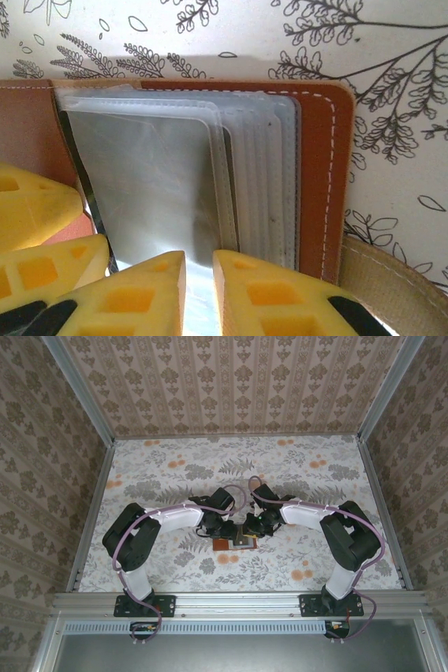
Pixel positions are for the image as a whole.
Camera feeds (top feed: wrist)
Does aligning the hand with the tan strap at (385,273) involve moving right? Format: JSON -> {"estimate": true}
